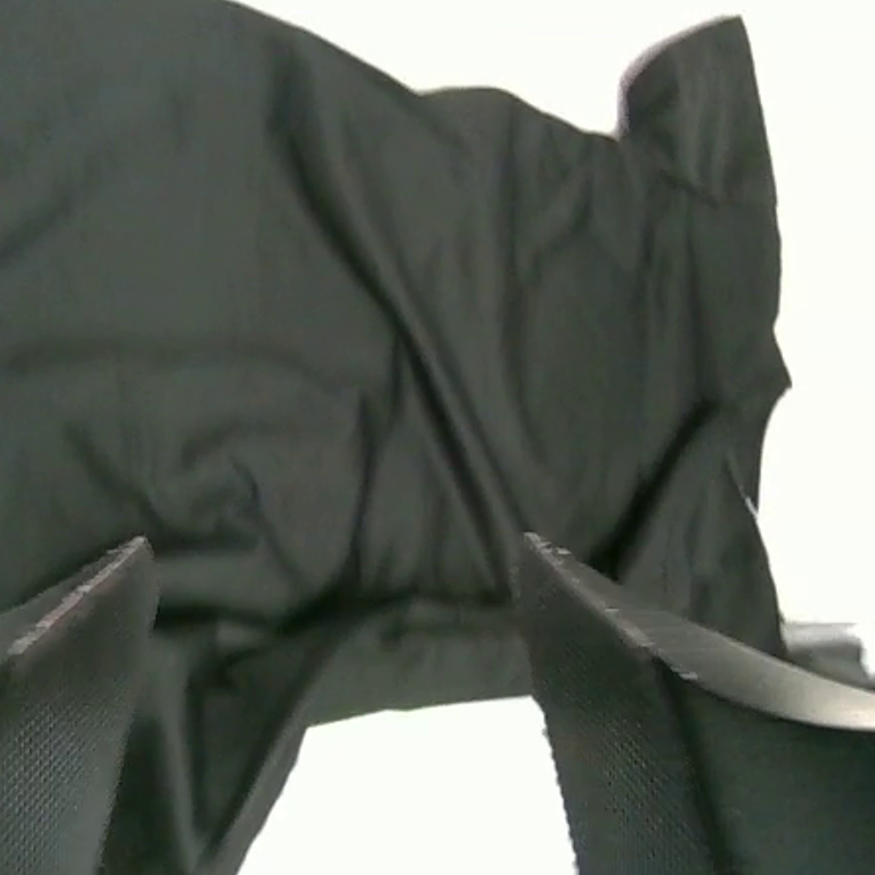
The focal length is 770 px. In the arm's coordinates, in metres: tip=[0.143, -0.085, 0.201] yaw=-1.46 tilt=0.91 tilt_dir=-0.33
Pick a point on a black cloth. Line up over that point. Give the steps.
Black cloth: at (292, 318)
Going straight down, the gripper lands at: (110, 467)
Error right in the picture: about 0.084 m
Error up in the picture: about 0.065 m
Picture right, in the arm's axes = (cos(yaw), sin(yaw)) = (cos(-1.46), sin(-1.46)) = (0.111, -0.994)
Picture up, in the arm's axes = (-sin(yaw), cos(yaw)) = (0.994, 0.111)
Move = error right * picture right + error up * picture up = 0.084 * (0.111, -0.994) + 0.065 * (0.994, 0.111) = (0.074, -0.076) m
New position = tip + move = (0.143, -0.085) + (0.074, -0.076) = (0.217, -0.161) m
Length of the move = sqrt(0.074^2 + (-0.076)^2) = 0.106 m
Lined up to begin with (within 0.02 m)? 0.106 >= 0.02, so no
